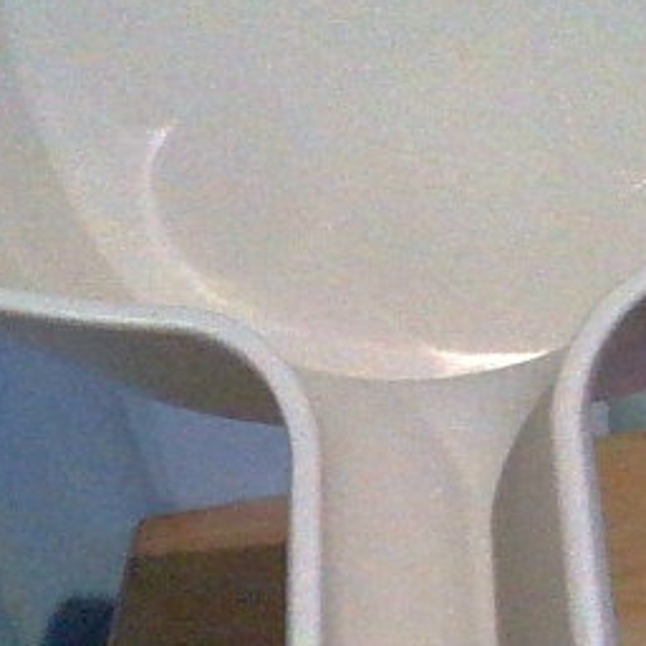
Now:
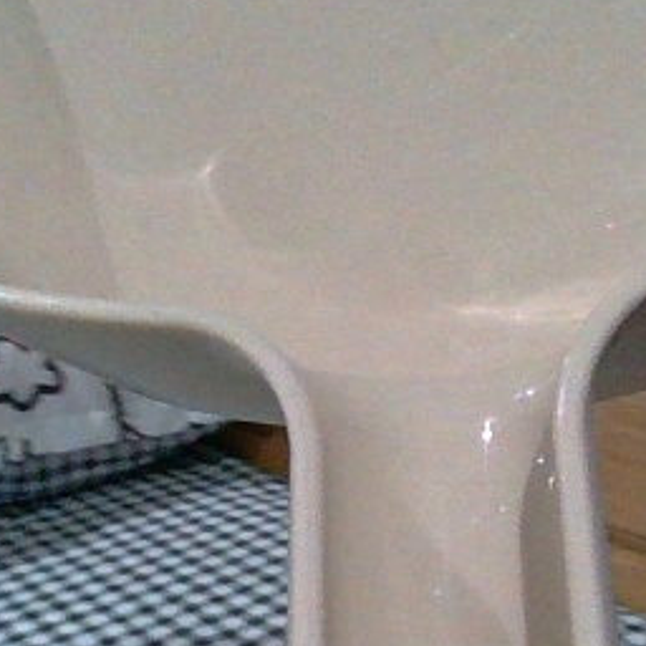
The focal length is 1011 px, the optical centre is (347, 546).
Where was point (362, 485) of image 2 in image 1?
moved
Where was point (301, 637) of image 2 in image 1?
moved
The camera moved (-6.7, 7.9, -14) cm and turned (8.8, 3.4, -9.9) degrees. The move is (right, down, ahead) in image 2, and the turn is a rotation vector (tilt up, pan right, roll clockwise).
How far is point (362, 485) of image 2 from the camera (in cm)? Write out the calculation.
Match in image 1: it moved, so can't triangulate
Estimated depth ≈ 10.6 cm
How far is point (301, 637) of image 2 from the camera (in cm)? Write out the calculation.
Match in image 1: it moved, so can't triangulate
Estimated depth ≈ 8.6 cm
